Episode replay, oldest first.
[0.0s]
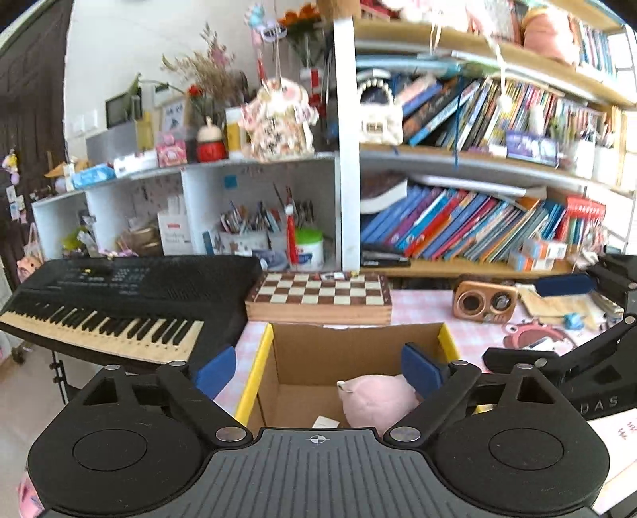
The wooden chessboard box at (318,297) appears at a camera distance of 0.58 m.
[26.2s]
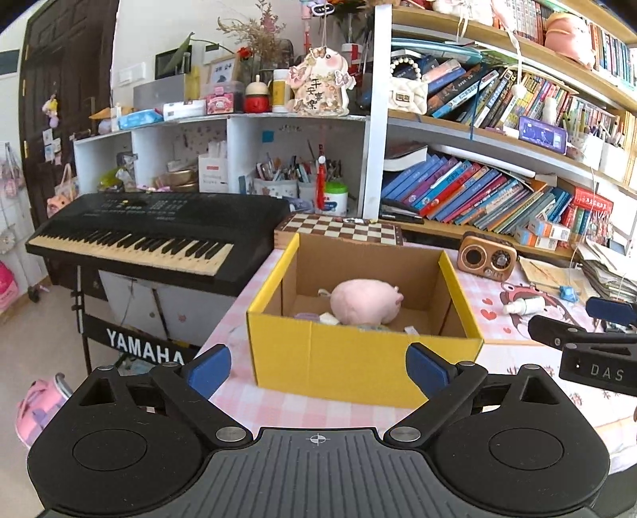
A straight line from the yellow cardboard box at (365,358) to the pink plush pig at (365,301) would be 0.12 m long.
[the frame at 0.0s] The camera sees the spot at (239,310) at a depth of 0.58 m.
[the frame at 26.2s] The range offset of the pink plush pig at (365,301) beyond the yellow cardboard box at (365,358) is 0.11 m.
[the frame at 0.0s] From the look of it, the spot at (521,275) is 0.67 m from the camera.
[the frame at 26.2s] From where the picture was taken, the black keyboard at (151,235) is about 0.67 m away.
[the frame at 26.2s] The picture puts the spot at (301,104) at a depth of 0.63 m.
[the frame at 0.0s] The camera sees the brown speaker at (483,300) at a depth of 0.53 m.
